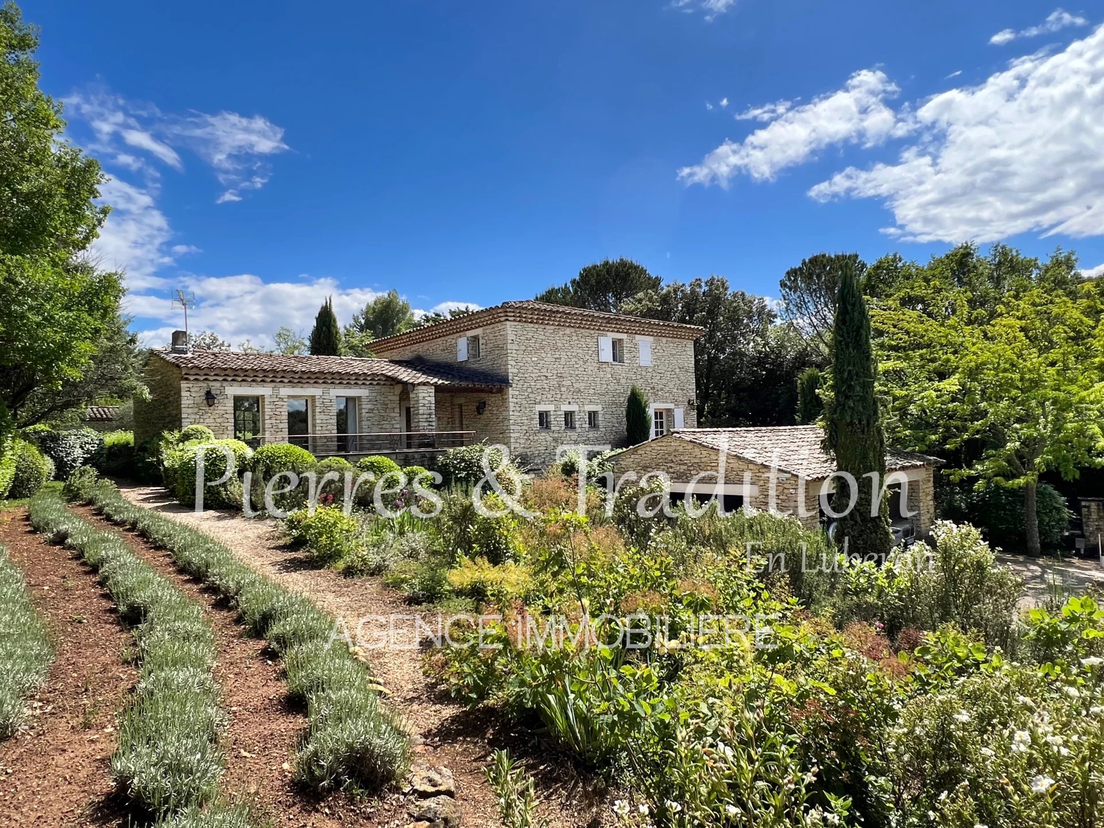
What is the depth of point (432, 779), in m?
2.957
